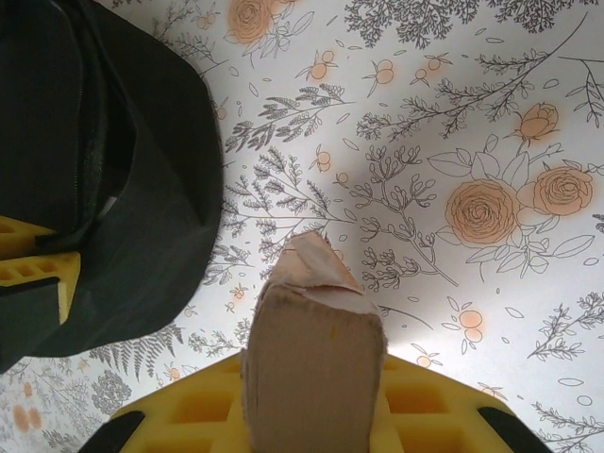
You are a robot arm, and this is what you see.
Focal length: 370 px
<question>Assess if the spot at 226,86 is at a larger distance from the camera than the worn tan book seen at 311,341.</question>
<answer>Yes</answer>
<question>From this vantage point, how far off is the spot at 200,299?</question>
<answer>About 32.8 centimetres</answer>
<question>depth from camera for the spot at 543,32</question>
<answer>About 19.4 centimetres</answer>
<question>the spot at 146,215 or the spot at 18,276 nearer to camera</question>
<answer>The spot at 18,276</answer>
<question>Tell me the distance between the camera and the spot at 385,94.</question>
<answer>About 23.6 centimetres</answer>
